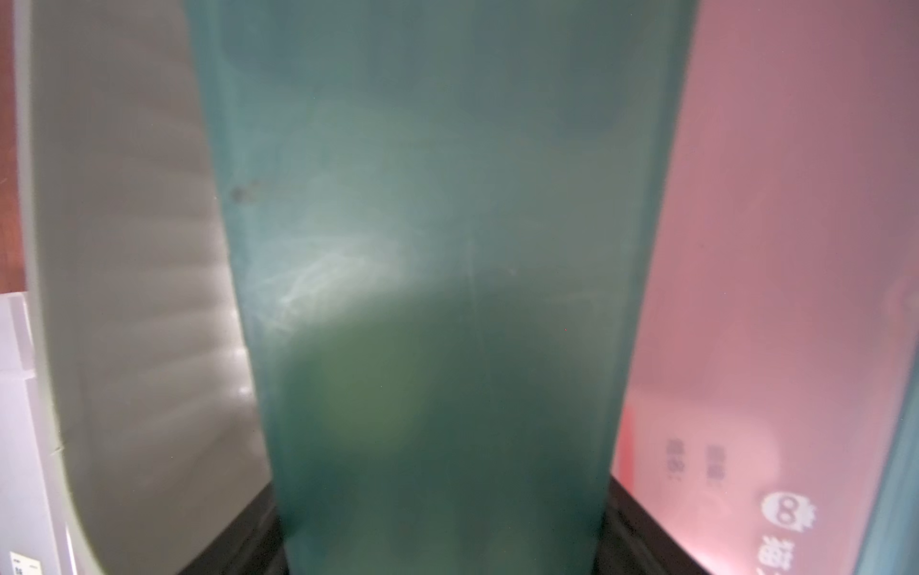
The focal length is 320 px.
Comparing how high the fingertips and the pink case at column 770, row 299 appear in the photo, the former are lower.
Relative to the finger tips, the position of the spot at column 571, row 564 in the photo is lower.
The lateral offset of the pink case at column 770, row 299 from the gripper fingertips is 0.08 m right.
